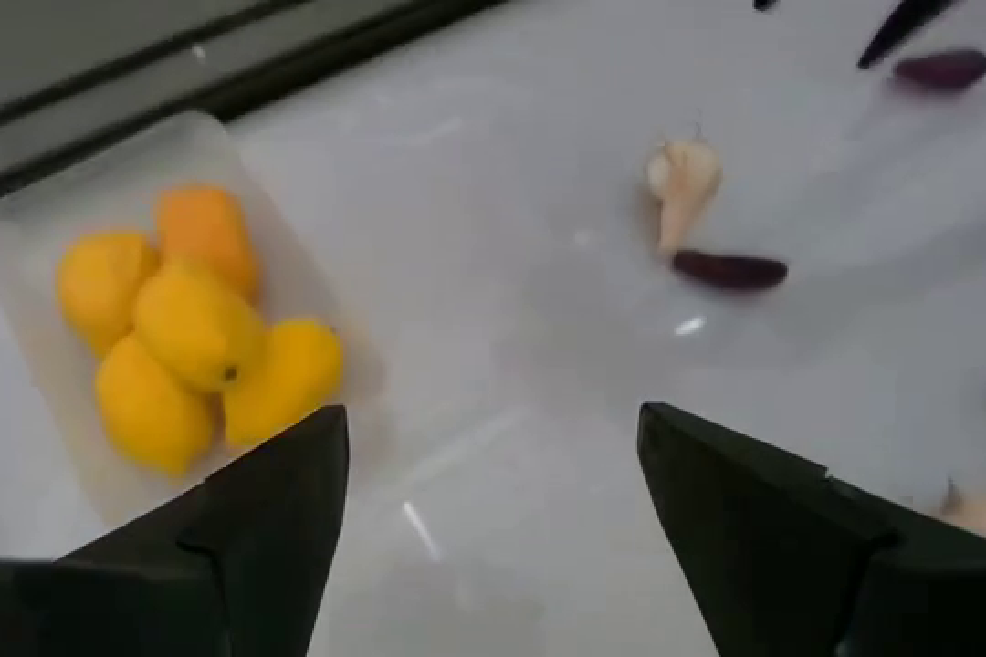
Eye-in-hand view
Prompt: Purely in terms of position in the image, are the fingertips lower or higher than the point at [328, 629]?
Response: higher

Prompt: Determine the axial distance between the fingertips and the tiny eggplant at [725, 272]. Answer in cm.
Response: 22.8

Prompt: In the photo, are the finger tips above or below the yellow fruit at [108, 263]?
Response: below

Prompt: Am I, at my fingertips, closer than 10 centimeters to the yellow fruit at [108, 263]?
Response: no

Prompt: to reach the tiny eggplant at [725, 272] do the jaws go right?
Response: yes

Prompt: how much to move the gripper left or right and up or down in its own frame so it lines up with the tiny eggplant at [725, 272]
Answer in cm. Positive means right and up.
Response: 15.3, -2.5

